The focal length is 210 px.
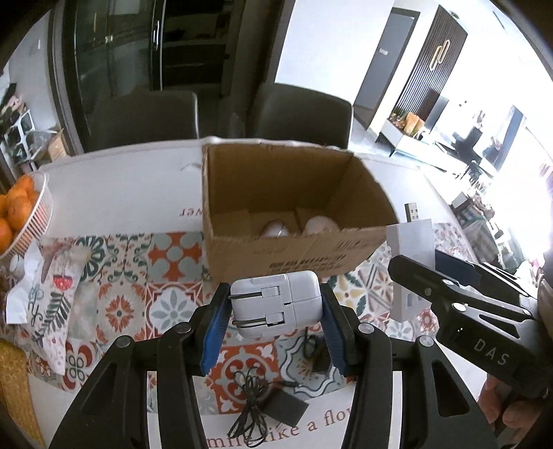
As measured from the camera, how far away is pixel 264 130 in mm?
680

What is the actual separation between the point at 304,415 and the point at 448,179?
146.74 inches

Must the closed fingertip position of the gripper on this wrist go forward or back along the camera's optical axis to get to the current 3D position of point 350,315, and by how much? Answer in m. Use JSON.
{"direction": "back", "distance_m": 0.043}

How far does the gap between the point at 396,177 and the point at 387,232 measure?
1.968 ft

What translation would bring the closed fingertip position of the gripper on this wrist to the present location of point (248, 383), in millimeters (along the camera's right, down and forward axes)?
(-33, 157, 94)

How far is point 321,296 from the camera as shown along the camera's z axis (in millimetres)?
106

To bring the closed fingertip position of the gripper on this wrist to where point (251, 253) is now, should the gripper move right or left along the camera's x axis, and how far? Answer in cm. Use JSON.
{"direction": "left", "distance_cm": 2.1}

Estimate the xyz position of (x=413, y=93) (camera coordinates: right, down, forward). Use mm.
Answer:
(1756, -1789, 1802)

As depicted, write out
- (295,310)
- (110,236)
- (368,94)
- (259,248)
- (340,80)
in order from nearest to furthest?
(295,310), (259,248), (110,236), (340,80), (368,94)

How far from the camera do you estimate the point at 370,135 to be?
8.457 ft

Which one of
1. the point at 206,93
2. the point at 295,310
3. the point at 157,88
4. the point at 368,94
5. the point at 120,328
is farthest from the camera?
the point at 368,94

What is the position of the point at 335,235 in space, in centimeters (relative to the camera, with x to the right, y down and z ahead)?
(6.1, 0.0, 20.7)

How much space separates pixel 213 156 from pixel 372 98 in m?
3.682

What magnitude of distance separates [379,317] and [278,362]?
0.646 feet

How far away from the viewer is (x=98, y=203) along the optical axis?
0.336 metres

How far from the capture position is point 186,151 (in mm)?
471

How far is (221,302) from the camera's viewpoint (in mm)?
96

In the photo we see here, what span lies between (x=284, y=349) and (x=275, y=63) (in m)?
1.361

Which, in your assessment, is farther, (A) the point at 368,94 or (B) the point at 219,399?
(A) the point at 368,94

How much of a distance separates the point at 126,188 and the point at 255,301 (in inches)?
17.23

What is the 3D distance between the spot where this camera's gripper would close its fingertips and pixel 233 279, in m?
0.137

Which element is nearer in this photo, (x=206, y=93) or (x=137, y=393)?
(x=137, y=393)

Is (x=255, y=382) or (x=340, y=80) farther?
(x=340, y=80)

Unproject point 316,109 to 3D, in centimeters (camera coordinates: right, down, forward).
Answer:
(15.2, -45.3, 66.0)

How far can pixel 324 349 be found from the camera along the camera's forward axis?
260 mm

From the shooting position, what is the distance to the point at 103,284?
259 mm

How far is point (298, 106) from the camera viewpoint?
25.51 inches
